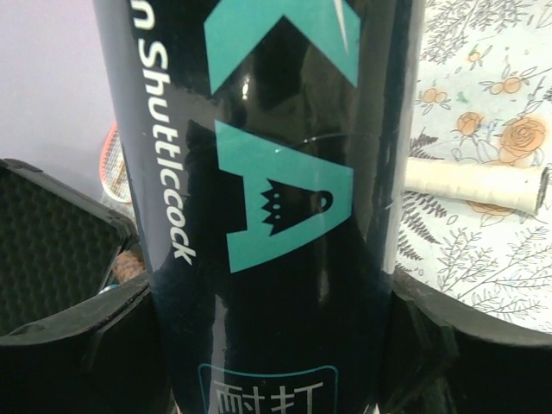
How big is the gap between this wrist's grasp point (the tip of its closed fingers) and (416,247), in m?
0.18

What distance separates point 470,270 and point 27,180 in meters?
0.53

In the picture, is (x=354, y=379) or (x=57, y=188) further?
(x=57, y=188)

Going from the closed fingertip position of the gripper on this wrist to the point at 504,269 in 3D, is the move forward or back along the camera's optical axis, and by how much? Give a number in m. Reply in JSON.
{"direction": "forward", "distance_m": 0.096}

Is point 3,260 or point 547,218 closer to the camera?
point 547,218

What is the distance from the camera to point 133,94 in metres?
0.06

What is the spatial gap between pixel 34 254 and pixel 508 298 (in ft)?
1.81

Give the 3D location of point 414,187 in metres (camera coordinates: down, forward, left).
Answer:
(-0.015, 0.282, -0.106)

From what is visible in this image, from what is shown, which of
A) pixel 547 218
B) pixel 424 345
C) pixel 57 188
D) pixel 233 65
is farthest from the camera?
pixel 57 188

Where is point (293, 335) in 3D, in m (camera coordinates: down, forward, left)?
(0.027, 0.076, -0.004)

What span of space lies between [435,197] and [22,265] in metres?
0.53

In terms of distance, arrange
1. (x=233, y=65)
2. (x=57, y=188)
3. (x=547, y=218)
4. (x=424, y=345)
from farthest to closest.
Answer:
1. (x=57, y=188)
2. (x=547, y=218)
3. (x=424, y=345)
4. (x=233, y=65)

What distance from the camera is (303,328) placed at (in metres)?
0.08

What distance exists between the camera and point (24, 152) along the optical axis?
609 millimetres

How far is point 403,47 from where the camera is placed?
6.2 cm

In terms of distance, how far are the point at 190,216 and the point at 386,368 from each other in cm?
7.7

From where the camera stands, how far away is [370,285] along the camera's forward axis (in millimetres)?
80

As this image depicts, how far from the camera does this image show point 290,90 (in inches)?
2.23

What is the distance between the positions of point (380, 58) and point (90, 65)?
674mm

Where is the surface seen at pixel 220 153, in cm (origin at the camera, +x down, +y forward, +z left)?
(-0.9, 6.1, 0.9)

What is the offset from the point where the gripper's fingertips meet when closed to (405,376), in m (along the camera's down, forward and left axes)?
(0.022, -0.059, -0.031)

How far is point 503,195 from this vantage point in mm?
237

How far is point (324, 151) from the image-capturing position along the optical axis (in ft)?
0.20

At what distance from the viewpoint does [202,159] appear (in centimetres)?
6.2

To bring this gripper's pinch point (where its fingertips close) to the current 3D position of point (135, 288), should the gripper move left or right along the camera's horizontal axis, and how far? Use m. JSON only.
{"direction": "left", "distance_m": 0.039}

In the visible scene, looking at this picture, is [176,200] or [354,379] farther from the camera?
[354,379]

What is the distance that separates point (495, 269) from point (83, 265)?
0.48 m
